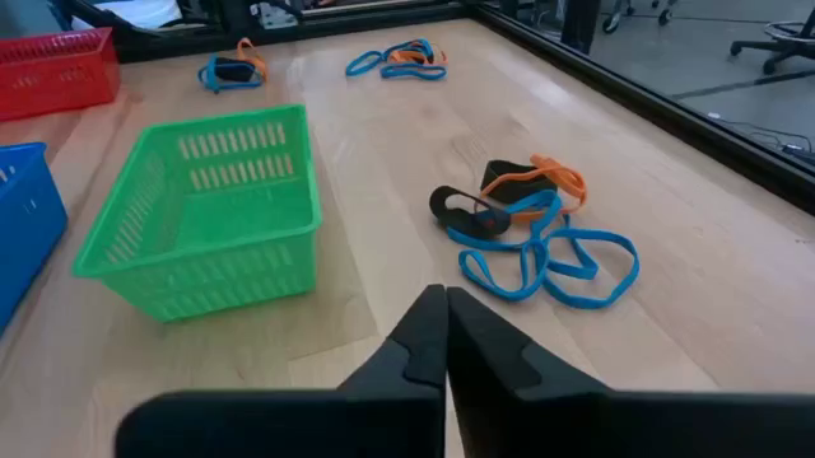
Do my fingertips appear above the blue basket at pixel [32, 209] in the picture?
no
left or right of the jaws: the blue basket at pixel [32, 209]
left
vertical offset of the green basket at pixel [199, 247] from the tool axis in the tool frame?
down: 0.020 m
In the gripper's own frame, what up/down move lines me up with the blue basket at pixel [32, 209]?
down: 0.023 m
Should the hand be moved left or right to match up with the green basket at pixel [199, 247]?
left
